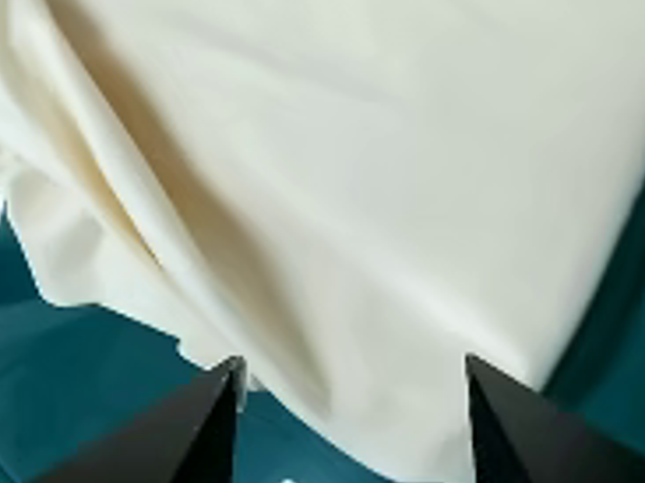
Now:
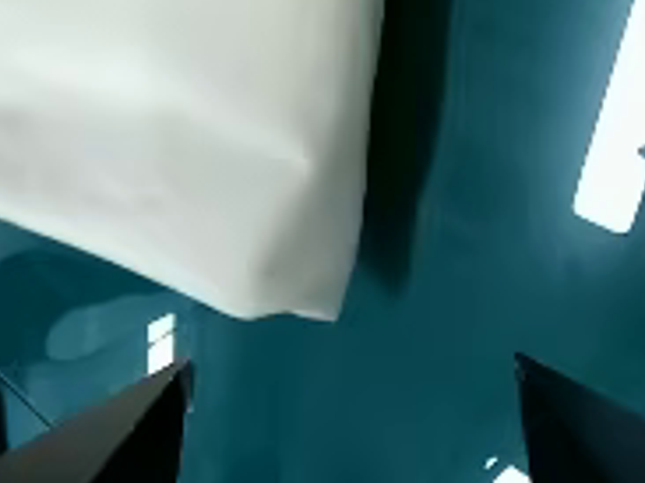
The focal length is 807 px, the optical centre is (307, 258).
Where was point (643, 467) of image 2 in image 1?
on the gripper
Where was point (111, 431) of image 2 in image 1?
on the gripper
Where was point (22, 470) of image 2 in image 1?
on the gripper
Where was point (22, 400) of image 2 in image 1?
out of view
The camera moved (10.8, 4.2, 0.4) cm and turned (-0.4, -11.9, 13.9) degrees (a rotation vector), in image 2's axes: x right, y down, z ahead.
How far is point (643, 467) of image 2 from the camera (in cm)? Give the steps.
In image 1: it moves with the camera, so can't triangulate
Depth ≈ 11.7 cm
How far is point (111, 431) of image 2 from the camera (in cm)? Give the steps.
In image 1: it moves with the camera, so can't triangulate
Depth ≈ 12.9 cm
